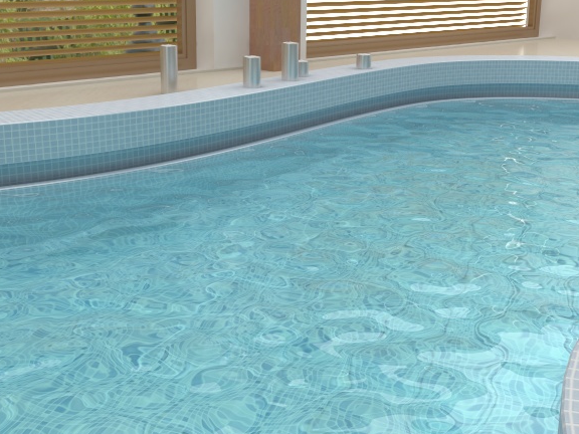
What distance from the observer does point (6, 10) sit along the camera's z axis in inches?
595

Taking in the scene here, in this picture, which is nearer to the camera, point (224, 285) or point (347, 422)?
point (347, 422)

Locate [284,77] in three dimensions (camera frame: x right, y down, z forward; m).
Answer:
(-0.03, -0.95, 6.06)

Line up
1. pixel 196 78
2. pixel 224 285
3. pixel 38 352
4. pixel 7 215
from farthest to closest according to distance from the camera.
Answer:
1. pixel 196 78
2. pixel 7 215
3. pixel 224 285
4. pixel 38 352

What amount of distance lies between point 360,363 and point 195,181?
2.29 m

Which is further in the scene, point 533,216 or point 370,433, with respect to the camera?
point 533,216

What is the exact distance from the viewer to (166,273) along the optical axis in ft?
11.0

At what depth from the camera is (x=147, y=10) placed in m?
7.13

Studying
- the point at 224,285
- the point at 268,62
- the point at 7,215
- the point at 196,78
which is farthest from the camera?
the point at 268,62

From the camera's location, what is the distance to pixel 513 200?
4.43 meters

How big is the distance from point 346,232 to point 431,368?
133cm

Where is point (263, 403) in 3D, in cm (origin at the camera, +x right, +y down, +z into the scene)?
(-7, 50, 239)

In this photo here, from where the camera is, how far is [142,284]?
3236 millimetres

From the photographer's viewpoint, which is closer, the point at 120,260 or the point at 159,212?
the point at 120,260

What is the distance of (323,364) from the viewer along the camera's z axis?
2.62 metres

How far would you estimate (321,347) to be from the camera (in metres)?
2.74

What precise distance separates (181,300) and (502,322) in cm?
109

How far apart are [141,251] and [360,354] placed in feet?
4.07

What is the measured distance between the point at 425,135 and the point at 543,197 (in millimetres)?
1655

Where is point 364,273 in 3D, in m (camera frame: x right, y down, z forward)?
(0.28, 0.21, 3.38)

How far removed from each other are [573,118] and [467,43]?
3302 millimetres

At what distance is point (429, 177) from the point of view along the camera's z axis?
16.0 ft

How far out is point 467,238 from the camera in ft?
12.5
